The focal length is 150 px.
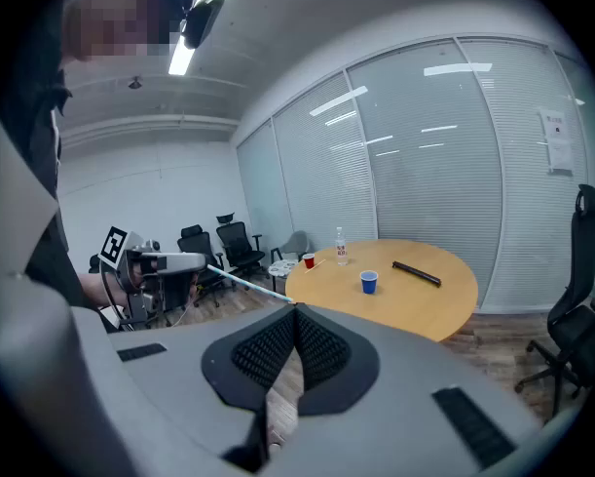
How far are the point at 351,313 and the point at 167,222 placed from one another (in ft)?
9.037

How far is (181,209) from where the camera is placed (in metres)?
2.052

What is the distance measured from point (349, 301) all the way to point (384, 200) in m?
1.007

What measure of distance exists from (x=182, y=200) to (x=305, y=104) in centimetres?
231.4

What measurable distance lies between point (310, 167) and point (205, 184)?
190.2 cm

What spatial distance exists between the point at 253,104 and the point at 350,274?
107.80 inches

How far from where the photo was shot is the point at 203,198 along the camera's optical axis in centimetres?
225.5

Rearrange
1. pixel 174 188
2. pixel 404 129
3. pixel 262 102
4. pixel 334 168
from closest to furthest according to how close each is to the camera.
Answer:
pixel 404 129 < pixel 334 168 < pixel 262 102 < pixel 174 188

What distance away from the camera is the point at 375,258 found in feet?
2.800

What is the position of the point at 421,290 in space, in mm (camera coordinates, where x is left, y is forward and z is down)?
(-505, 482, 216)

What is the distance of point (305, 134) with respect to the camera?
4.722 feet

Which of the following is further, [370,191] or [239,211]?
[239,211]

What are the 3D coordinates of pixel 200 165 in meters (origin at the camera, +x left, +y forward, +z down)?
(1.727, 2.155, -1.278)

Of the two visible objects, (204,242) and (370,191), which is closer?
(370,191)

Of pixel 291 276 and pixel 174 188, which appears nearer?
pixel 291 276

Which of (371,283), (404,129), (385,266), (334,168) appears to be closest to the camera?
(371,283)

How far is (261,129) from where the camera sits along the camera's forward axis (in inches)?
73.26

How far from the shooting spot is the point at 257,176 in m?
2.225

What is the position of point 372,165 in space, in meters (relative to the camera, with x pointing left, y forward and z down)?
(-0.657, 1.119, -0.637)

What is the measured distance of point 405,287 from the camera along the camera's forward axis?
1.743 ft

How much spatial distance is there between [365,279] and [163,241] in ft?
9.108

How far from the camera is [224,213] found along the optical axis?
8.231 feet

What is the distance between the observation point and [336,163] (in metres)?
1.332
